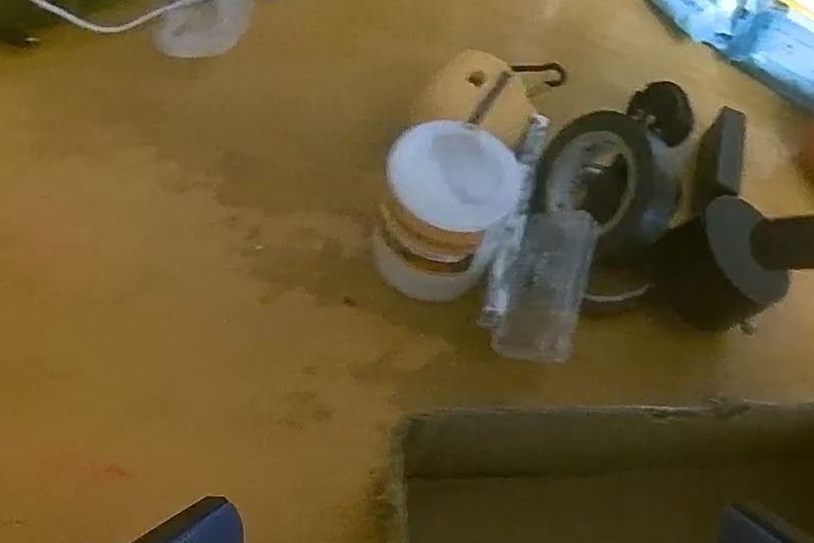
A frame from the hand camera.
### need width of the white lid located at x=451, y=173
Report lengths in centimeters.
5.3 cm.

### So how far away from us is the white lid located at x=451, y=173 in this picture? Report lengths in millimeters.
289 mm.

